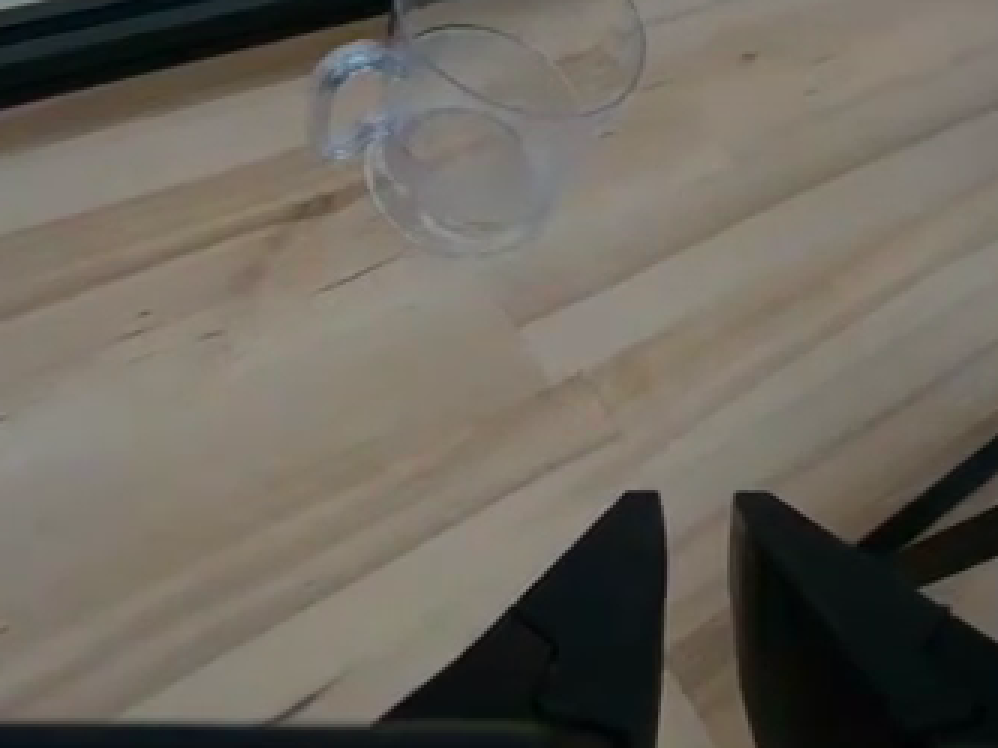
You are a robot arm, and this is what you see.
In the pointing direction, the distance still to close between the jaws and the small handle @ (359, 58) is seventeen centimetres.
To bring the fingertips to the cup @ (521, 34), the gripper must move four centimetres left, five centimetres up and twenty-six centimetres forward.
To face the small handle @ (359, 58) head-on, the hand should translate eight centimetres left and five centimetres up.
